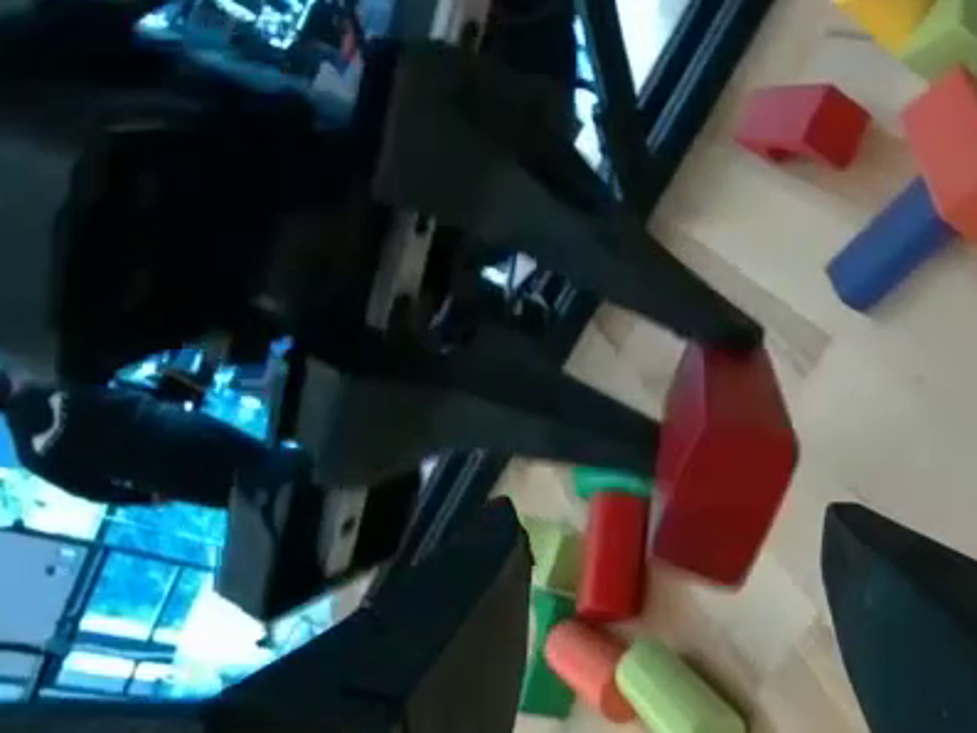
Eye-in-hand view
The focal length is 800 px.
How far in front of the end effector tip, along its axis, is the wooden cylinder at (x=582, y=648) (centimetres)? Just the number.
22.7

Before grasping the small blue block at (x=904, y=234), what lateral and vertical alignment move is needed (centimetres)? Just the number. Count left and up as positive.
(-10.8, +1.2)

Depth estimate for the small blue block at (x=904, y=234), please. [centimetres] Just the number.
31.3

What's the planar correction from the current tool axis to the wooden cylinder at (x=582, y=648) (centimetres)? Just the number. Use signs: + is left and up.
(+2.1, -18.7)

